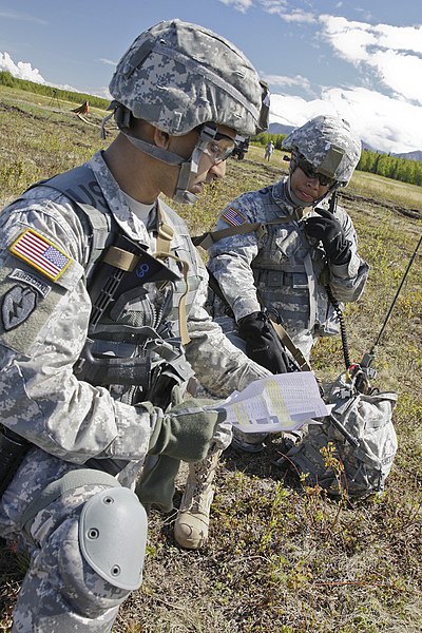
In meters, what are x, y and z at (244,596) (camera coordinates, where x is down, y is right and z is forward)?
(1.37, 0.16, 2.83)

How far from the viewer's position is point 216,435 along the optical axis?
2541 millimetres

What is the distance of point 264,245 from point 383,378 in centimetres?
232

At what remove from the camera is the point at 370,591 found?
10.0 ft

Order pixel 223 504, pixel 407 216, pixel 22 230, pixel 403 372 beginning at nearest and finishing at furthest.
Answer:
pixel 22 230
pixel 223 504
pixel 403 372
pixel 407 216

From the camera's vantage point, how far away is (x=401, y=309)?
27.2 feet

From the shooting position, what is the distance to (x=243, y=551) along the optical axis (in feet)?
10.2

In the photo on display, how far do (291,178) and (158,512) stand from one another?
2.56m

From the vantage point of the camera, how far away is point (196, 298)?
2.69 m

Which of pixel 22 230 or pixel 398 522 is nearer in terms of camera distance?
pixel 22 230

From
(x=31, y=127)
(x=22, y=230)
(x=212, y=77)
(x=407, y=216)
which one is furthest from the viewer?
(x=407, y=216)

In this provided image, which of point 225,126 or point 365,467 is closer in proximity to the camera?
point 225,126

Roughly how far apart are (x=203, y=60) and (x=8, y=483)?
170cm

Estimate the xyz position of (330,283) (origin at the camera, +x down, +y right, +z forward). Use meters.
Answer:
(-0.27, 0.97, 4.68)

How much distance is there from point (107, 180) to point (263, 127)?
74cm

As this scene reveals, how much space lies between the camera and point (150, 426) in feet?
6.74

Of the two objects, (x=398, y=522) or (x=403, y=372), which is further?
(x=403, y=372)

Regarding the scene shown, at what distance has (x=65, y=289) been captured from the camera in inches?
73.5

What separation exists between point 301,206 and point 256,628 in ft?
9.40

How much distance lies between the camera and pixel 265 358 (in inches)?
152

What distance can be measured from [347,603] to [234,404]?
143 cm

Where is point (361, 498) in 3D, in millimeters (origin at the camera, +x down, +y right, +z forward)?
(1176, 971, 3742)

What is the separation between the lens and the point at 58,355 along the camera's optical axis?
1.88 m
